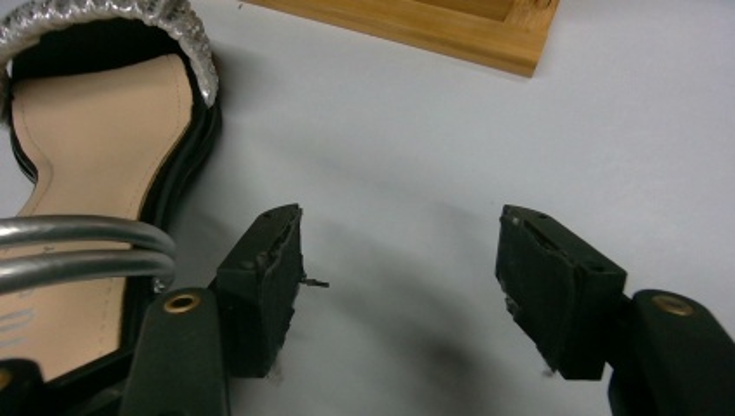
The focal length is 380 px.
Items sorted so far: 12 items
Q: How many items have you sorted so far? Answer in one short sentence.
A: I have sorted 12 items so far.
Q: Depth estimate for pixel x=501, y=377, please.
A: 11.7 centimeters
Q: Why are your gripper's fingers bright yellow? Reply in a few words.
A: They're black, not yellow.
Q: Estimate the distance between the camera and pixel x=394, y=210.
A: 14.5 centimeters
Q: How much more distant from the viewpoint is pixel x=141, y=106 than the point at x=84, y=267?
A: 8.5 centimeters
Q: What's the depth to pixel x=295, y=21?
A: 19.8 centimeters
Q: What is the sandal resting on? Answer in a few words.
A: A pale, flat surface
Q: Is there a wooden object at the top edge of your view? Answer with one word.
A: Yes
